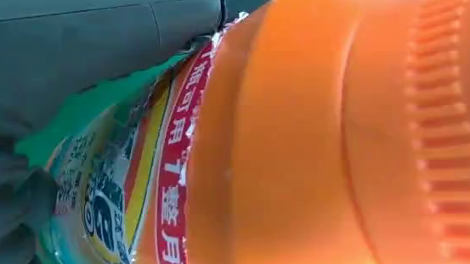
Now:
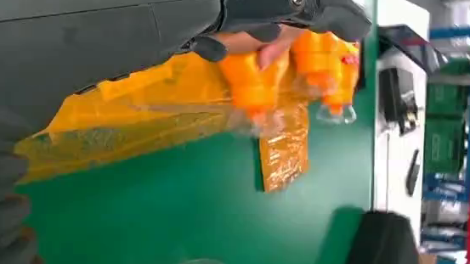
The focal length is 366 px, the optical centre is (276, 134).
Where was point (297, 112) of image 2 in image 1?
out of view
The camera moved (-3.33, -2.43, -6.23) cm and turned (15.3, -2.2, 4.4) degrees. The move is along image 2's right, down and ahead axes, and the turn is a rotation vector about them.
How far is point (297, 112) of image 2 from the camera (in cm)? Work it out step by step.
Match in image 1: out of view, so can't triangulate
Depth ≈ 54.3 cm
